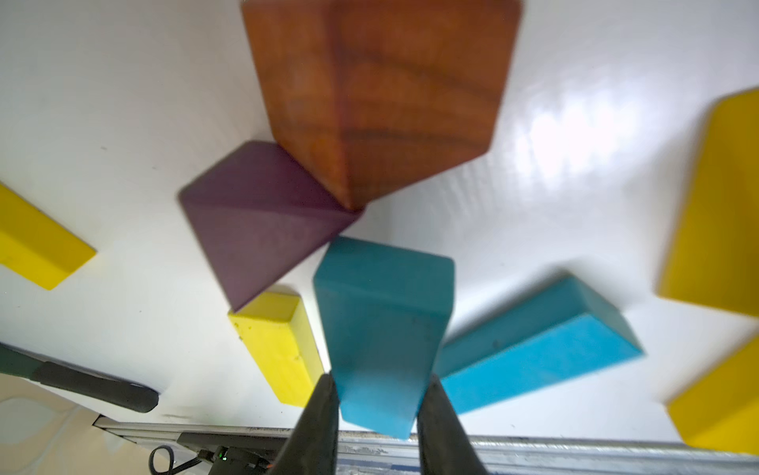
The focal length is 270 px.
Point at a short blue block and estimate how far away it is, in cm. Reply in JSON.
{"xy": [565, 333], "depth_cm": 8.4}
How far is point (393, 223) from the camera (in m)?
0.09
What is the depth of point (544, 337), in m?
0.09
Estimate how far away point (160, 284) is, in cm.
13.4
